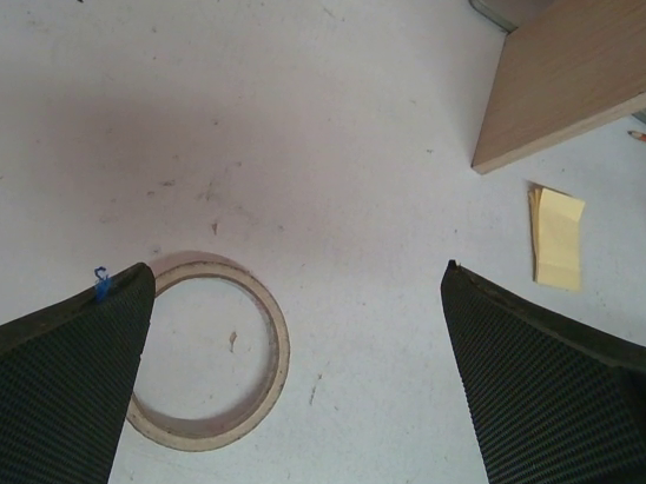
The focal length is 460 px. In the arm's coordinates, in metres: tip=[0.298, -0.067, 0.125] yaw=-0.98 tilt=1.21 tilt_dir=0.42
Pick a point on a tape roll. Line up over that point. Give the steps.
Tape roll: at (162, 430)
Going straight down, the gripper lands at: (210, 307)
Offset right in the picture: about -0.022 m
Offset up in the picture: about -0.060 m
Picture right, in the arm's axes = (cos(yaw), sin(yaw)) = (cos(-0.98), sin(-0.98)) = (0.557, -0.830)
Picture up, in the arm's axes = (-sin(yaw), cos(yaw)) = (0.830, 0.557)
Move = offset right * picture right + offset up * picture up = -0.022 * (0.557, -0.830) + (-0.060) * (0.830, 0.557) = (-0.062, -0.015) m
New position = tip + move = (0.298, -0.067) + (-0.062, -0.015) = (0.236, -0.082) m
Distance to move = sqrt((-0.062)^2 + (-0.015)^2) = 0.064 m
Lined up before the move (within 0.02 m)? 0.064 >= 0.02, so no
